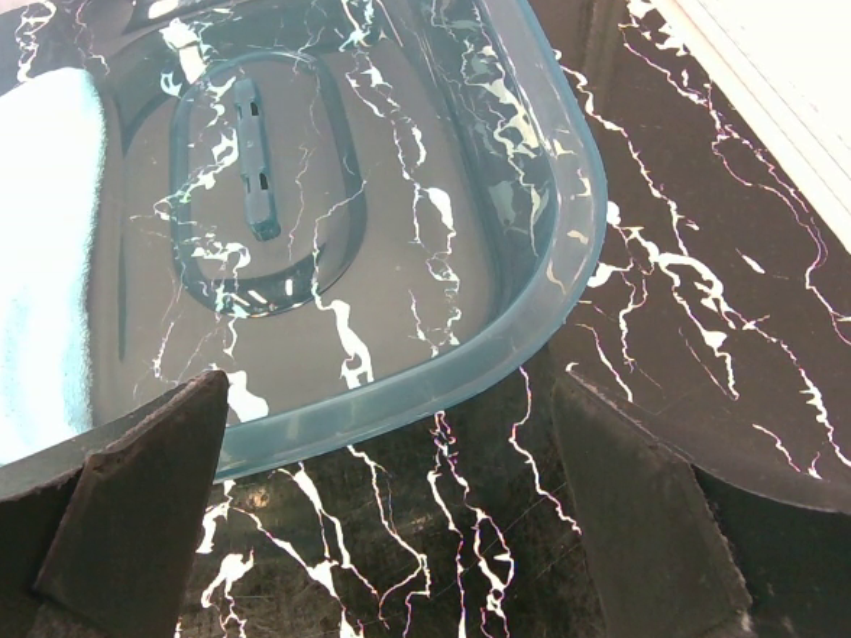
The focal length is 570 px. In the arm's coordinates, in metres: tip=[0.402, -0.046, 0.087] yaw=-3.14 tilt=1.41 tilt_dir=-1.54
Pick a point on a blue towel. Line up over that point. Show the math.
Blue towel: at (13, 168)
Where the gripper would land: (419, 465)
Offset right in the picture ≈ -0.231 m
Offset up in the picture ≈ 0.179 m
Picture right, in the arm's axes = (cos(yaw), sin(yaw)) = (cos(-3.14), sin(-3.14)) = (-1.000, -0.002)
Picture up, in the arm's axes = (-sin(yaw), cos(yaw)) = (0.002, -1.000)
Move = offset right · picture right + offset up · picture up = -0.231 · (-1.000, -0.002) + 0.179 · (0.002, -1.000) = (0.231, -0.179) m
New position = tip + move = (0.402, -0.046) + (0.231, -0.179) = (0.633, -0.225) m
Length of the move = √(0.231² + (-0.179)²) = 0.292 m
Lined up to begin with (within 0.02 m)? 0.292 ≥ 0.02, so no
